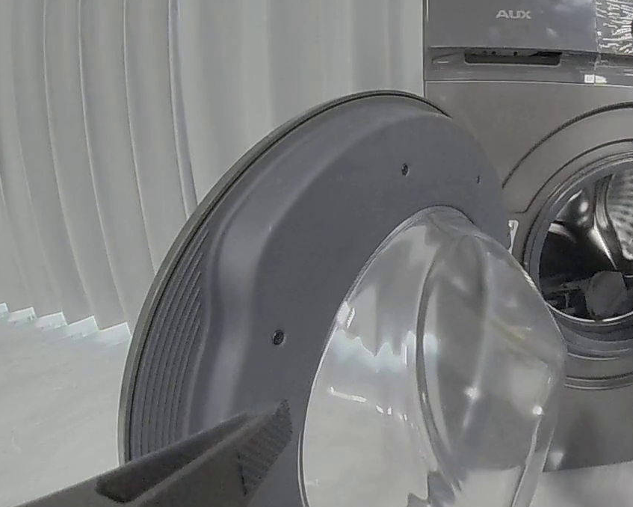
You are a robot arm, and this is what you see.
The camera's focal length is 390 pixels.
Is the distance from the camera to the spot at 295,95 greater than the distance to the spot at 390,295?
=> yep
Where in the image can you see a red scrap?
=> I can't see the red scrap here.
